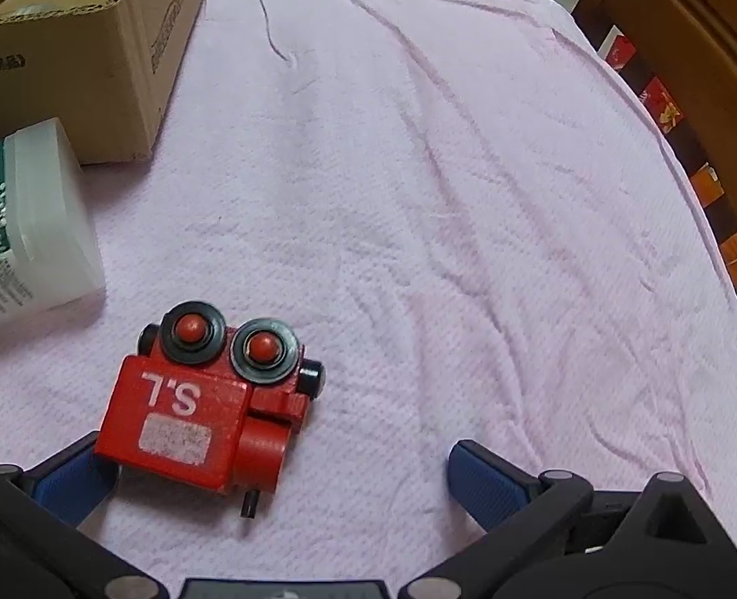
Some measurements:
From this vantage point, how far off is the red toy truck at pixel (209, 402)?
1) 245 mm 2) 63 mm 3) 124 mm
3
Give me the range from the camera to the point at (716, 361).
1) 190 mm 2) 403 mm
1
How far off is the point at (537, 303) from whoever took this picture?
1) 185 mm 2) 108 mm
1
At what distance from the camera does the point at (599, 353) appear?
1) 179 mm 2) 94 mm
1
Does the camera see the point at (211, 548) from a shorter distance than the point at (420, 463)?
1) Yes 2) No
1
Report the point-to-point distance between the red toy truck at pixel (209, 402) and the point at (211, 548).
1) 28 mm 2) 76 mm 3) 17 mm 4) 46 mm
4
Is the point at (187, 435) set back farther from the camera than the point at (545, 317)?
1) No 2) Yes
1
